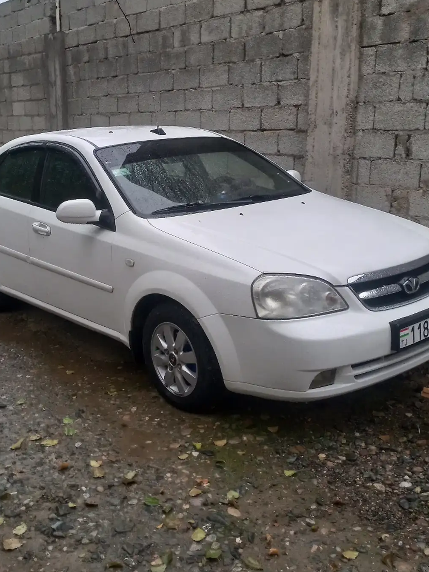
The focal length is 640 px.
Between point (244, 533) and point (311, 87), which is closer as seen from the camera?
point (244, 533)

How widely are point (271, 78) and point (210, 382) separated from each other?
4.04m

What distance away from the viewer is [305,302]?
315 cm

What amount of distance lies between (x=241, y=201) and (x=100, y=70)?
5.34 meters

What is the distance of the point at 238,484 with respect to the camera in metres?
3.05

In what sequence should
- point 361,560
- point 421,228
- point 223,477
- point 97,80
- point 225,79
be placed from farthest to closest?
point 97,80
point 225,79
point 421,228
point 223,477
point 361,560

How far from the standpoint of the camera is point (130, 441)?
3.42m

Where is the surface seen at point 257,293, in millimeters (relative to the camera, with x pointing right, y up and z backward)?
(207, -37, -3136)

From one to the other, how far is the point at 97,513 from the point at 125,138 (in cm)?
265

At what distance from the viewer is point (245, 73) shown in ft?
21.9

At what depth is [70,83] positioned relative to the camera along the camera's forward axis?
916 cm

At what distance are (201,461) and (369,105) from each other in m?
3.79

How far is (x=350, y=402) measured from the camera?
3.78 m

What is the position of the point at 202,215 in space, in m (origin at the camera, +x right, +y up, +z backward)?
(-0.07, 0.42, -3.79)

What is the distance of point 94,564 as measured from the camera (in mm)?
2518

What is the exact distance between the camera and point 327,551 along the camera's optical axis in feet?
8.54

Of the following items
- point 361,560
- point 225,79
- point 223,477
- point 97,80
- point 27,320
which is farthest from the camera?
point 97,80

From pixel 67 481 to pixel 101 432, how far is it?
48 cm

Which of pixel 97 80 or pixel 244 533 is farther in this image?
pixel 97 80

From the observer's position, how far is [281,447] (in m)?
3.34

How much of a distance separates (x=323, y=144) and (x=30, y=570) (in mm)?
4682

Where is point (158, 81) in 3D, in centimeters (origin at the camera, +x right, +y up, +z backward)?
(-69, 249, -769)
